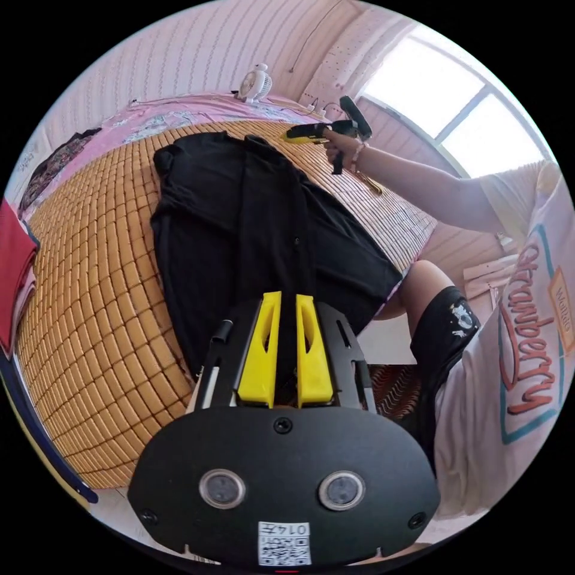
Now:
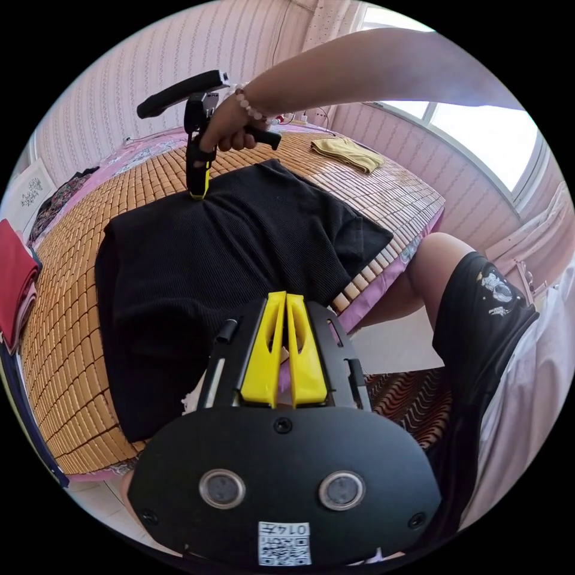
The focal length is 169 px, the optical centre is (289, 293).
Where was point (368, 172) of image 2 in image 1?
[380, 193]
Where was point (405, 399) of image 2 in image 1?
[385, 384]
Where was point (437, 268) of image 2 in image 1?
[421, 292]
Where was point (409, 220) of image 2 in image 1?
[407, 247]
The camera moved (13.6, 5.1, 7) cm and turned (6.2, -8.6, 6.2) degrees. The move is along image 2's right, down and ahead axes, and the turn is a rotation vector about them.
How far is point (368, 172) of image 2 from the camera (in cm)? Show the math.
In image 1: (380, 193)
Lens distortion: too large to triangulate
Depth by eye ≈ 52.1 cm
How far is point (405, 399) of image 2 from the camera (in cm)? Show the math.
In image 1: (385, 384)
Lens distortion: too large to triangulate
Depth by eye ≈ 30.2 cm
